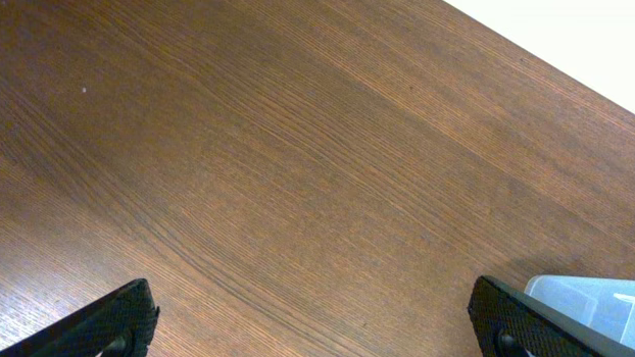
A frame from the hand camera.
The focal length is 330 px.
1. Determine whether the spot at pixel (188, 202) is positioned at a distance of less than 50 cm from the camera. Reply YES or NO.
YES
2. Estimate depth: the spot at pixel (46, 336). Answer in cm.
Depth: 6.3 cm.
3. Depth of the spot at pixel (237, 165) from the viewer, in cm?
35.8 cm or so.
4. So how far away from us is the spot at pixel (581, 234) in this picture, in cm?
The spot at pixel (581, 234) sits about 36.8 cm away.
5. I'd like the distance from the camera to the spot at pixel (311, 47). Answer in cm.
I'd say 38.5 cm.
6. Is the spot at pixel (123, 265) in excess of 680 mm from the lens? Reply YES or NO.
NO
